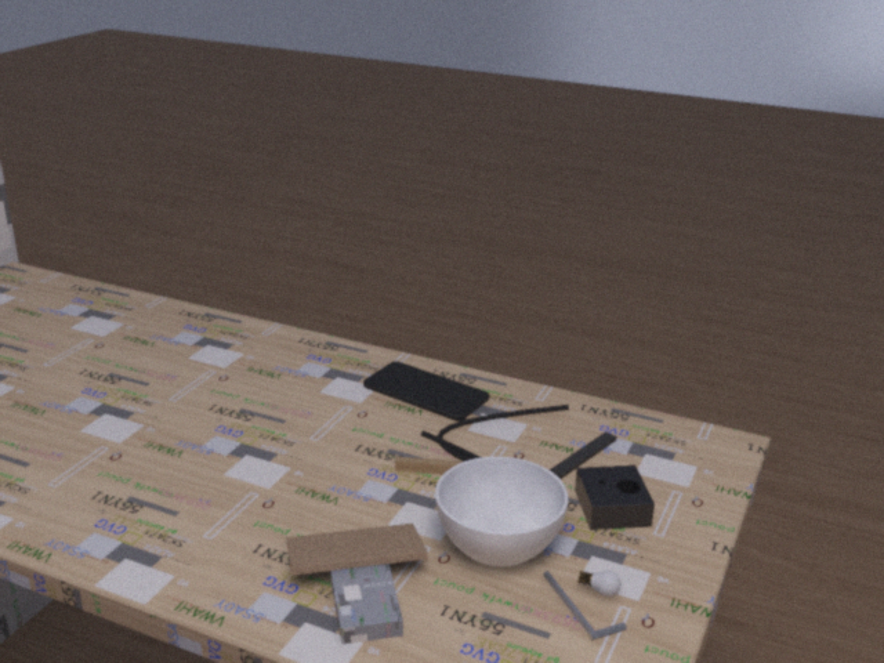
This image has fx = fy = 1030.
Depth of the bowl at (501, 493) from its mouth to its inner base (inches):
1.8
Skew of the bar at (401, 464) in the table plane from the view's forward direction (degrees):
84
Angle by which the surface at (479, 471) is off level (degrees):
80
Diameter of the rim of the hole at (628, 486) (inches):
0.9
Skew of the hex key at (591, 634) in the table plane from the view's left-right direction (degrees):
67
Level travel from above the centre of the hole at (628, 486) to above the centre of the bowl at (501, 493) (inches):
5.4
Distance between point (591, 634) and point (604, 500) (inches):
6.4
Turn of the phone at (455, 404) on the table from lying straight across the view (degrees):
34
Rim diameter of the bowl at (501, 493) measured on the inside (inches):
4.5
